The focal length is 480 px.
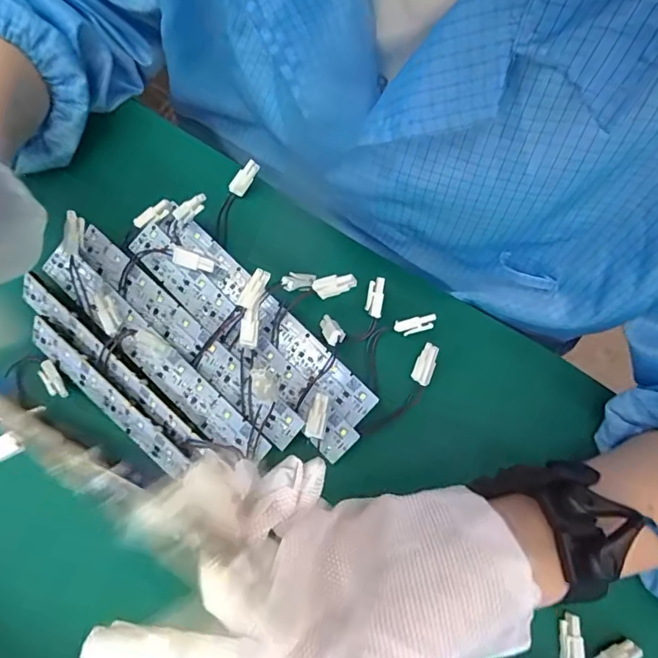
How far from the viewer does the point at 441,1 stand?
198 millimetres

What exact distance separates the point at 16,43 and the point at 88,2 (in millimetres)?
56

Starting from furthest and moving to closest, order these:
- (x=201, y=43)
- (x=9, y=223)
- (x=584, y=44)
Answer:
(x=201, y=43), (x=9, y=223), (x=584, y=44)

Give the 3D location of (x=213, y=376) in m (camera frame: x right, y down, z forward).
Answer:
(-0.072, 0.029, 0.296)

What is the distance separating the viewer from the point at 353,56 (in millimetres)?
229

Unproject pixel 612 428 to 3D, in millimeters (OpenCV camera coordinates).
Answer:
(166, 59, 282)

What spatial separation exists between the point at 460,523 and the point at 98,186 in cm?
36.3

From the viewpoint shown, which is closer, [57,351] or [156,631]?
[156,631]

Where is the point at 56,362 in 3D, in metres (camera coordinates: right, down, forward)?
(-0.171, 0.021, 0.299)

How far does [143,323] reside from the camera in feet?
1.00

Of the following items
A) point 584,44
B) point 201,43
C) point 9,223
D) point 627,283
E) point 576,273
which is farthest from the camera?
point 201,43

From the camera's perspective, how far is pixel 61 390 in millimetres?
291

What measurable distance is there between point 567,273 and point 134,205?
334mm

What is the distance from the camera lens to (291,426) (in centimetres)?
28.4

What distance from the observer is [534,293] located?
30.0 centimetres

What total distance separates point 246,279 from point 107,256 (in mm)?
93

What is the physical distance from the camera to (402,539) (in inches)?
7.75

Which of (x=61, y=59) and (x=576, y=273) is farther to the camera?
(x=61, y=59)

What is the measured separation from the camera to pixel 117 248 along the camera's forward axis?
312 millimetres

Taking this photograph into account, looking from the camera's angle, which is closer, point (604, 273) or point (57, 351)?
point (604, 273)

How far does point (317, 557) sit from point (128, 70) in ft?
1.18

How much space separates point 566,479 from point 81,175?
1.282 feet

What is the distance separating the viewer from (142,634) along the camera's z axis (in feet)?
0.60
